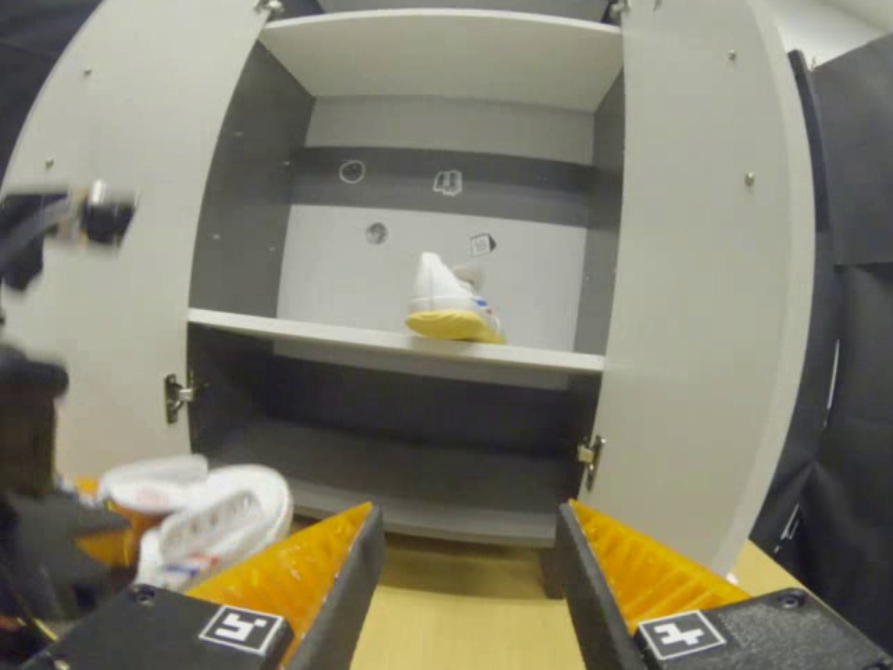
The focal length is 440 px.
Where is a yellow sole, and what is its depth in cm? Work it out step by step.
Pixel: (457, 325)
Opposite edges: (406, 321), (490, 327)
Size in the image = sqrt((490 - 406)^2 + (327 - 321)^2) = 84 px
True size: about 8.1 cm
Distance from the camera = focal length * true size / size in the image = 440 * 8.1 / 84 = 42.4 cm
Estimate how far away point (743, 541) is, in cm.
17.1
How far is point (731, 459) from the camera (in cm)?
18.9
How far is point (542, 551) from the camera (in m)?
0.549
